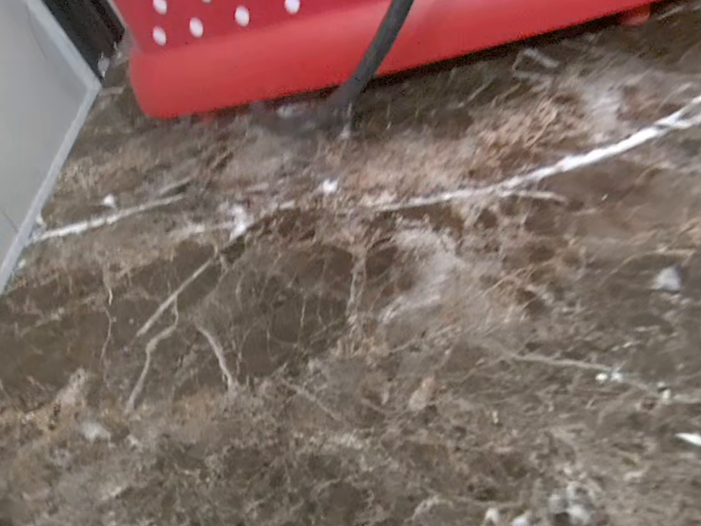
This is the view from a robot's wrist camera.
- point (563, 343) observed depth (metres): 0.173
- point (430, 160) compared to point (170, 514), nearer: point (170, 514)
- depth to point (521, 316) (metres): 0.183
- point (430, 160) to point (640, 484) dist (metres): 0.144
